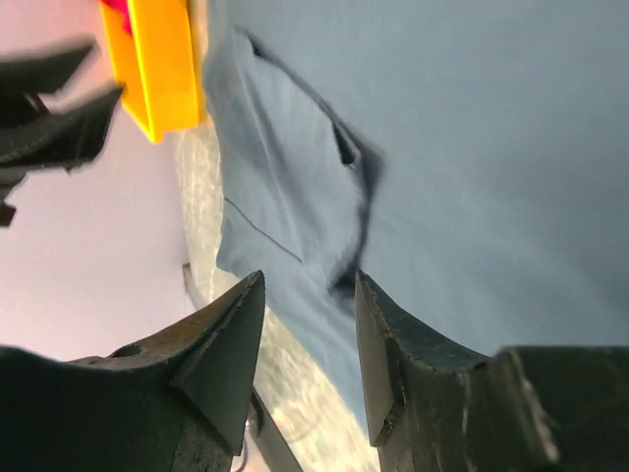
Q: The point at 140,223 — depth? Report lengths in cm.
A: 73.3 cm
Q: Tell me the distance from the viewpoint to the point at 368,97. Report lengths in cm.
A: 20.6 cm
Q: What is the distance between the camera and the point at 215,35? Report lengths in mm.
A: 366 mm
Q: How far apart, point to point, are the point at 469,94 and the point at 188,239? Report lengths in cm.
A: 65.7 cm
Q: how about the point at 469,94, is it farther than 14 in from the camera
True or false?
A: False
